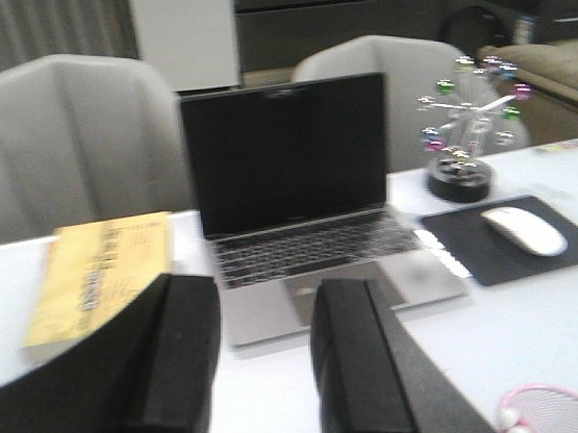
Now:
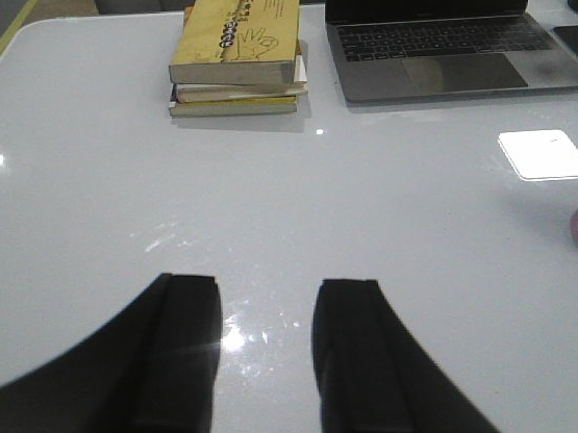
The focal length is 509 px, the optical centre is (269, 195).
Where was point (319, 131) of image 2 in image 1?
hidden
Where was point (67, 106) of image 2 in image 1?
out of view
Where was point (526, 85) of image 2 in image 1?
[407, 301]
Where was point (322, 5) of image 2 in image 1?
[197, 213]
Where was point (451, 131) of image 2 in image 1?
hidden
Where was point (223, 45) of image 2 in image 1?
[87, 307]
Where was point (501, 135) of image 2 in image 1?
hidden
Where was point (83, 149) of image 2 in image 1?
out of view
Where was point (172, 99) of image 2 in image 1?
hidden
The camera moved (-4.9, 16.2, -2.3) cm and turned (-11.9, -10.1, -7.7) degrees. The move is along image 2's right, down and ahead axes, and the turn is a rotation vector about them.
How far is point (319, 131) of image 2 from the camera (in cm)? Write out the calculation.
Same point in image 1: hidden, so can't triangulate
Depth ≈ 59.1 cm
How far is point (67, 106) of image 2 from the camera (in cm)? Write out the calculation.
Same point in image 1: out of view, so can't triangulate
Depth ≈ 64.7 cm
